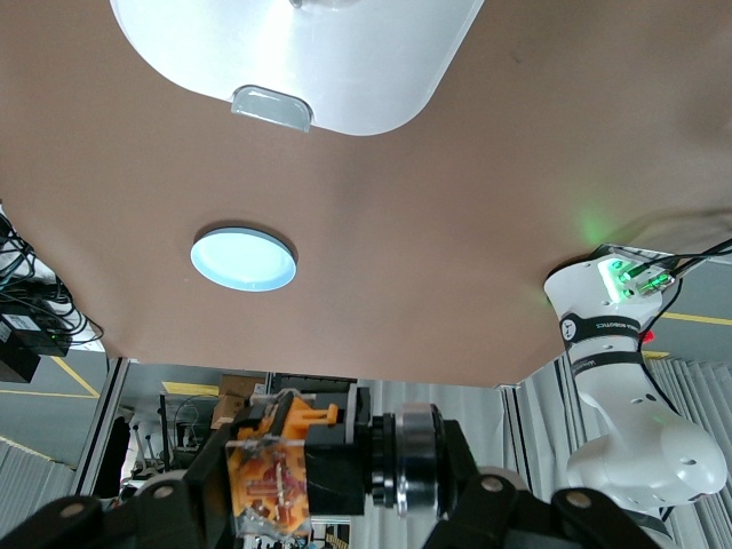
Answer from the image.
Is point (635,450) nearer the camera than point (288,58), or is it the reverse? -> point (288,58)
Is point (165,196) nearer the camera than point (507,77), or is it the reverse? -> point (507,77)
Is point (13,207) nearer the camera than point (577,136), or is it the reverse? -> point (577,136)
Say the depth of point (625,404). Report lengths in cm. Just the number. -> 65.7
